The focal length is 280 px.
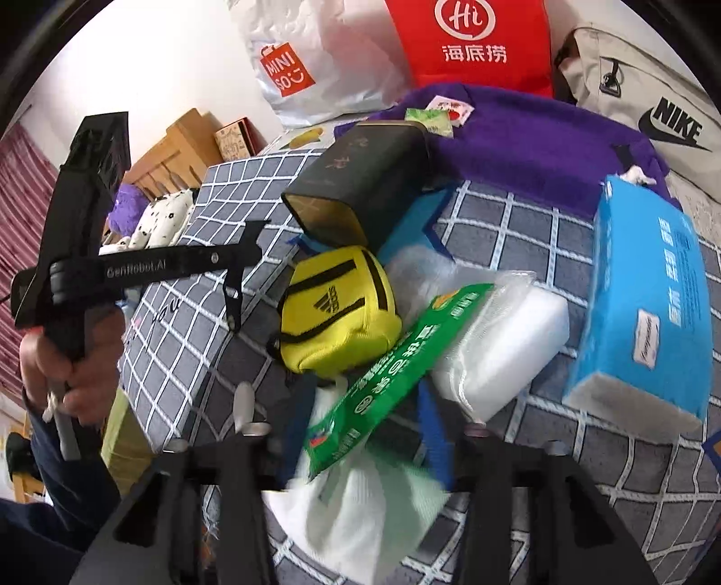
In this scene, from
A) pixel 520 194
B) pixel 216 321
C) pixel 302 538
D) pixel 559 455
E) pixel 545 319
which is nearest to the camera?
pixel 559 455

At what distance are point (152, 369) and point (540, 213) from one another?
0.420m

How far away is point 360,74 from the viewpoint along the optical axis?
316mm

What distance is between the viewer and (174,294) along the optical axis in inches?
11.14

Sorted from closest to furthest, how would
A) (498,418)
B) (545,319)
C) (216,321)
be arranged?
(545,319) → (498,418) → (216,321)

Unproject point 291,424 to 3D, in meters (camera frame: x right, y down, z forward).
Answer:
(-0.024, 0.038, 0.081)

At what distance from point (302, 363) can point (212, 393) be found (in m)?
0.108

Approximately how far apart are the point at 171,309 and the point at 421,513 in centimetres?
32.0

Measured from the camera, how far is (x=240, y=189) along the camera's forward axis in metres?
0.364

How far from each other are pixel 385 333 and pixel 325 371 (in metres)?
0.040

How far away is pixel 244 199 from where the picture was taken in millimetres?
345

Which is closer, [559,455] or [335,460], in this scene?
[559,455]

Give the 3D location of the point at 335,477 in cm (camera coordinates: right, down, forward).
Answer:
(-1.5, 8.1, 11.2)

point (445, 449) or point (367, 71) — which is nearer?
point (445, 449)

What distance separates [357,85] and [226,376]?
1.425 feet

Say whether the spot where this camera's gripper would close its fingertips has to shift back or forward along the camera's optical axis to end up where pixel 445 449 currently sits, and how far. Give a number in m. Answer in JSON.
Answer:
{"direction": "back", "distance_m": 0.057}

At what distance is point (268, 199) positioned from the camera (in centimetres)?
31.8

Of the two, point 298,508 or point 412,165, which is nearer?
point 298,508

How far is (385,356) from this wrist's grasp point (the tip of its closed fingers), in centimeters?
2.0

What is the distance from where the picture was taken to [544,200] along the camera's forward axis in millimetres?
191

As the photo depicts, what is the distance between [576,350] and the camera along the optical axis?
0.136 meters

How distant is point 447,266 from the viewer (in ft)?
0.622

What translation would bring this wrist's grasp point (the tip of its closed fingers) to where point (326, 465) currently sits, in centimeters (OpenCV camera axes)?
(-1.8, 3.1, -2.6)

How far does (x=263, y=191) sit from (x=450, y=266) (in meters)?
0.273

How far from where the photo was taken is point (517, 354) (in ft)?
0.368

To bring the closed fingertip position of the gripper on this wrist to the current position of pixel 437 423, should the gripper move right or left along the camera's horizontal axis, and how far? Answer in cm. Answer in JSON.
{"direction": "right", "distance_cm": 2.2}

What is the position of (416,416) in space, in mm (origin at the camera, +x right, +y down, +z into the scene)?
(29, 63, 149)
